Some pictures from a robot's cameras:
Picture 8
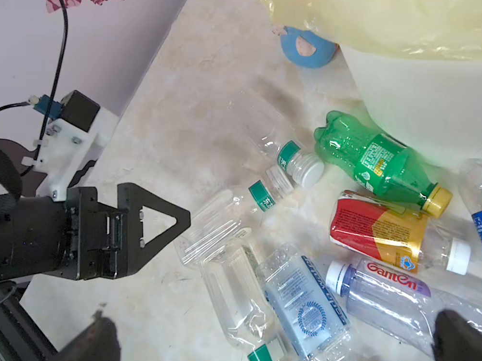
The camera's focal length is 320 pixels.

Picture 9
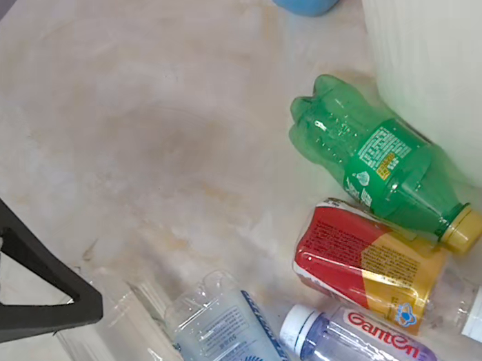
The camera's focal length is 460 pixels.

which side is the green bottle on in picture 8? right
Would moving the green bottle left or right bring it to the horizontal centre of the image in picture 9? left
